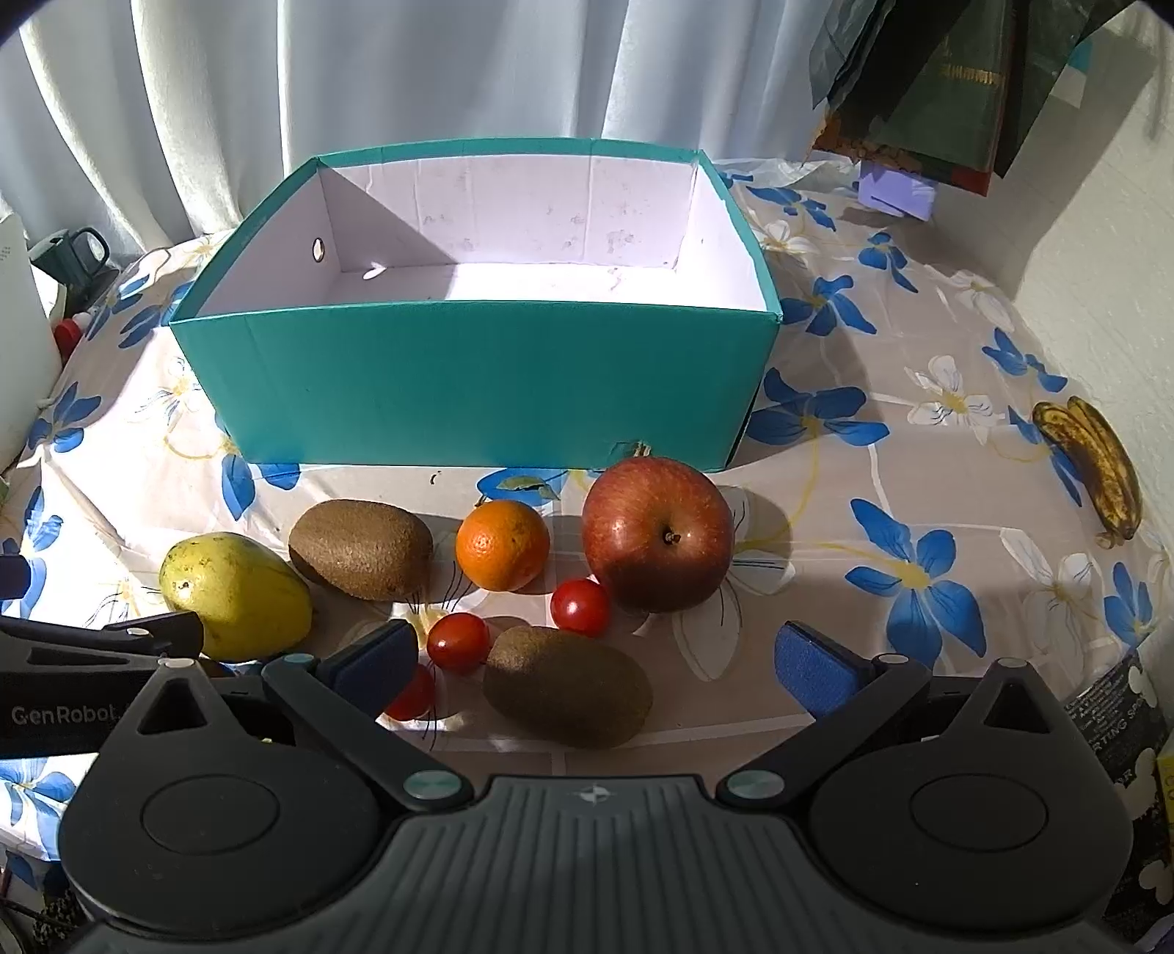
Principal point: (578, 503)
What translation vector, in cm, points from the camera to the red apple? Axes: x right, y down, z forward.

(2.6, 1.4, 21.9)

